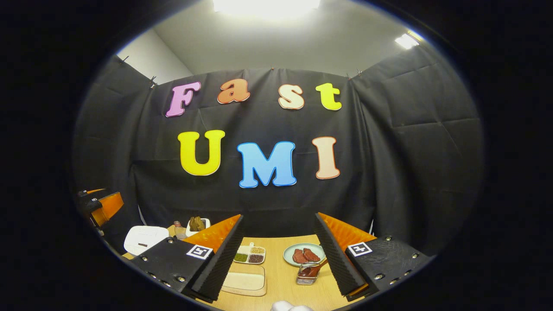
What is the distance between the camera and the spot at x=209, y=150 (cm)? 78.5
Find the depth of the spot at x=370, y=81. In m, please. 0.785
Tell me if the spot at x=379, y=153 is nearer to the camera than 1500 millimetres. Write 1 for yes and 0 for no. 1
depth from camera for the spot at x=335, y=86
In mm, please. 985
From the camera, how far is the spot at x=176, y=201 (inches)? 28.6
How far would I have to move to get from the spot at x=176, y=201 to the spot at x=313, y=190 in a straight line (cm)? 93.8
